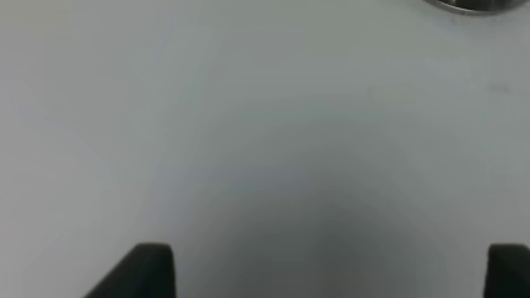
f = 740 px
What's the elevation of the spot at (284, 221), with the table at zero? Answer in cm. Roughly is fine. ~0 cm
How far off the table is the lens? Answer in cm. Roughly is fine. ~35 cm
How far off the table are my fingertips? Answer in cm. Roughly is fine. ~23 cm
